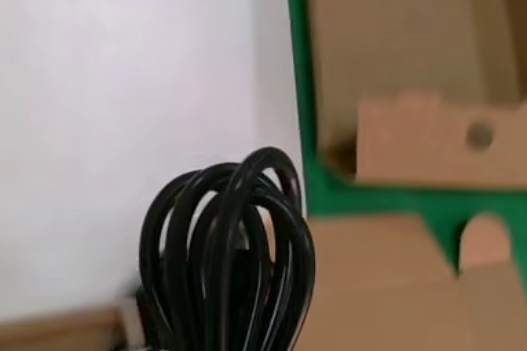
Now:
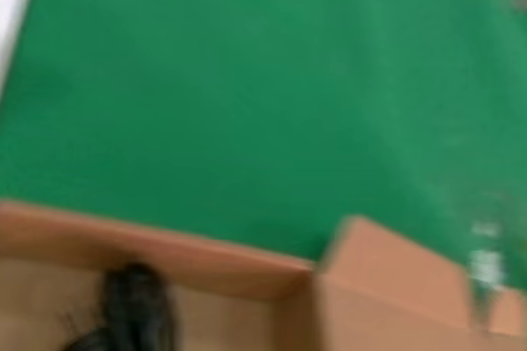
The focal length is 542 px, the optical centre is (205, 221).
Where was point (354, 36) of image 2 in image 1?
out of view
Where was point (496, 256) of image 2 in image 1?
out of view
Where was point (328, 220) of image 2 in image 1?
out of view
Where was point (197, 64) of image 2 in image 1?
out of view
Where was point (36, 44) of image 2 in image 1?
out of view
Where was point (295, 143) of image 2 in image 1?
out of view
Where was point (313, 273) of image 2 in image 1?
out of view
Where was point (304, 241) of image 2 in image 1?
out of view
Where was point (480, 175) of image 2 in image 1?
out of view
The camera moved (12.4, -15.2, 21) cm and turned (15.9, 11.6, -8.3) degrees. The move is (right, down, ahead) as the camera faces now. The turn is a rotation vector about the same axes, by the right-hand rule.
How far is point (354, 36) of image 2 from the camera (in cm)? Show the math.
In image 1: out of view, so can't triangulate
Depth by eye ~ 49.9 cm
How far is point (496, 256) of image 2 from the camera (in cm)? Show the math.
In image 1: out of view, so can't triangulate
Depth by eye ~ 44.1 cm
